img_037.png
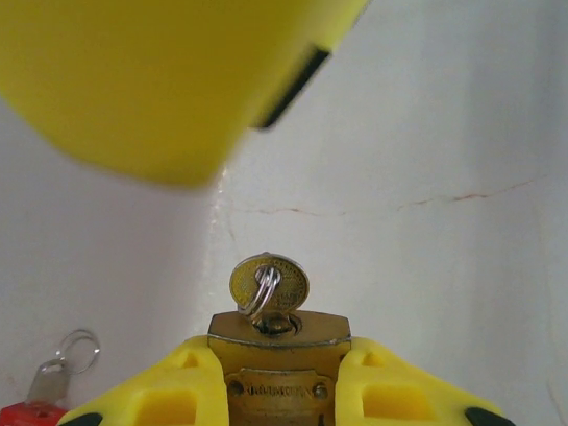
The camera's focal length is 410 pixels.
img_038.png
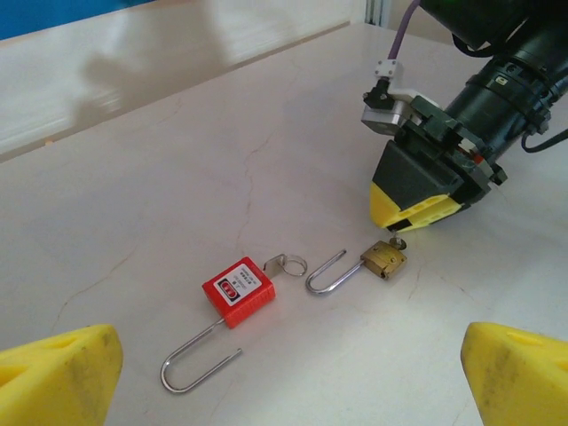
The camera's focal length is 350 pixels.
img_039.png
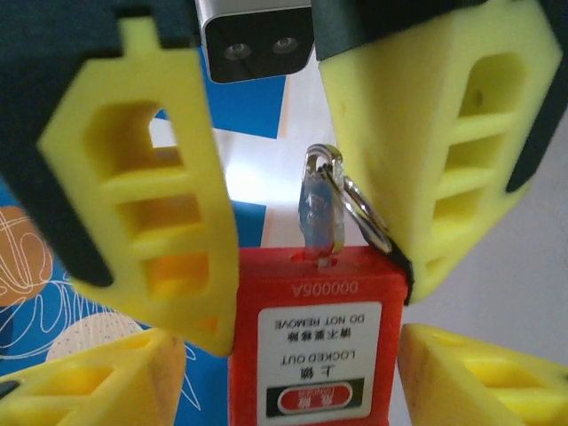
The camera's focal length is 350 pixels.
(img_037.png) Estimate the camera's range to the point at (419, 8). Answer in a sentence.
The point at (419, 8) is at a depth of 20.0 centimeters.

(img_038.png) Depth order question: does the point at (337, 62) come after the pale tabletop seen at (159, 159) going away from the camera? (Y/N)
Y

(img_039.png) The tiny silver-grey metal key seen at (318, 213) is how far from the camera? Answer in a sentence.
The distance from the camera to the tiny silver-grey metal key seen at (318, 213) is 7.5 centimeters.

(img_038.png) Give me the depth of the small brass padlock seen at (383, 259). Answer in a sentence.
The camera sees the small brass padlock seen at (383, 259) at a depth of 29.3 centimeters.

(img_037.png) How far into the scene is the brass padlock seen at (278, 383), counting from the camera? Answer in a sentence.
The depth at the brass padlock seen at (278, 383) is 8.0 centimeters.

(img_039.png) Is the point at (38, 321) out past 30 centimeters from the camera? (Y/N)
Y

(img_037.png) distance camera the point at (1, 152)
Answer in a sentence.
The distance from the camera to the point at (1, 152) is 26.5 centimeters.

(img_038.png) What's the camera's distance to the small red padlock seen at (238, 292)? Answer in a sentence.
The small red padlock seen at (238, 292) is at a depth of 27.0 centimeters.

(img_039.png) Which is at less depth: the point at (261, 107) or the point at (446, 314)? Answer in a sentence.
Looking at the point at (261, 107) and the point at (446, 314), what sits nearer the lens is the point at (446, 314).

